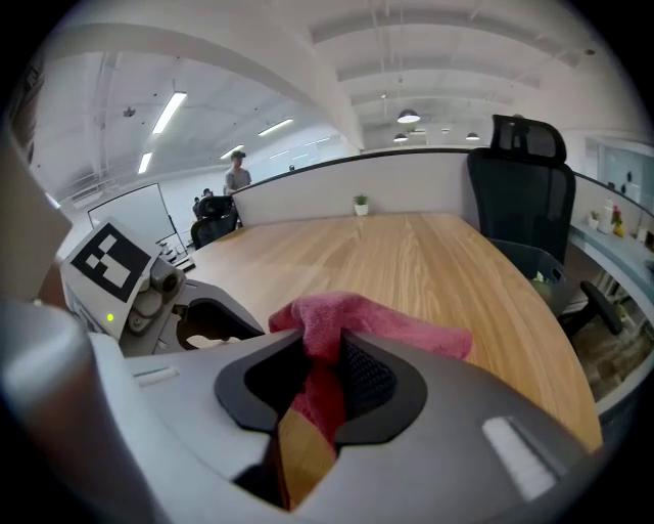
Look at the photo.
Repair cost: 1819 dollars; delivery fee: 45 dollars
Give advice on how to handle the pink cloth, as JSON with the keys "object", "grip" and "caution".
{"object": "pink cloth", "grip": "pinch a fold of the fabric firmly", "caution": "lift it clear so that it doesn't drag or snag"}
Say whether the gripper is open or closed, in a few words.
Partly closed, around some fabric
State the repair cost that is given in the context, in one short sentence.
The repair cost is 1819 dollars.
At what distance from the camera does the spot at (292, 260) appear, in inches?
~15.5 in
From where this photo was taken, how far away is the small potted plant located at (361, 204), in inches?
~25.5 in
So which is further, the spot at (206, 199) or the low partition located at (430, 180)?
The spot at (206, 199)
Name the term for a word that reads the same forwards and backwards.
A palindrome
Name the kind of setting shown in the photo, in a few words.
An open-plan office
